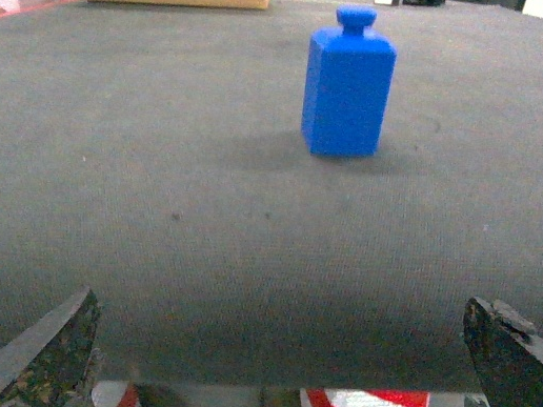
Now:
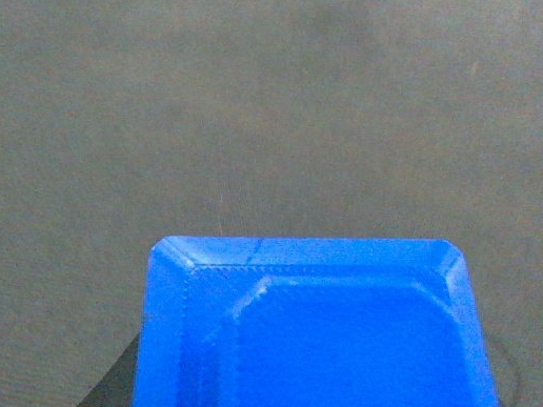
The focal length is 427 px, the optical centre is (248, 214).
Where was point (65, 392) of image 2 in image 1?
[193, 133]
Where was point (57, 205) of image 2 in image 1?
[152, 90]
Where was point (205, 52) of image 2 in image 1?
[216, 49]
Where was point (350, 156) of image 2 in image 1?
hidden
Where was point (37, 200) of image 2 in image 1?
[138, 89]
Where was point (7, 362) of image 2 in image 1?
[154, 126]
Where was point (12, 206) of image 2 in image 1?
[123, 91]
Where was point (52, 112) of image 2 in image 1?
[128, 67]
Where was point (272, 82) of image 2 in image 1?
[264, 56]
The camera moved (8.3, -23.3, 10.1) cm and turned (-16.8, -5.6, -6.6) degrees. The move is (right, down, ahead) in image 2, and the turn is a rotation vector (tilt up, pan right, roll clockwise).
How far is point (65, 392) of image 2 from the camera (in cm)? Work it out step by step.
Match in image 1: (193, 133)
Lens distortion: small
Corrected for the turn = (193, 133) rotated by (16.8, 5.6, 6.6) degrees = (250, -12)
Parallax in y = -12 − 392 = -404 px
Pixels from centre = -12 − 214 = -226 px
Depth = (focal length × move down − pixels from centre × move ahead) ÷ parallax = (427 × (-23.3) − (-226) × 10.1) ÷ (-404) = (-9949.1 − (-2282.6)) ÷ (-404) = -7666.5 ÷ (-404) = 19.0 cm
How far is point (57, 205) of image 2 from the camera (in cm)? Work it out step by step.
Match in image 1: (152, 90)
Lens distortion: small
Corrected for the turn = (152, 90) rotated by (16.8, 5.6, 6.6) degrees = (209, -69)
Parallax in y = -69 − 205 = -274 px
Pixels from centre = -69 − 214 = -283 px
Depth = (focal length × move down − pixels from centre × move ahead) ÷ parallax = (427 × (-23.3) − (-283) × 10.1) ÷ (-274) = (-9949.1 − (-2858.3)) ÷ (-274) = -7090.8 ÷ (-274) = 25.9 cm
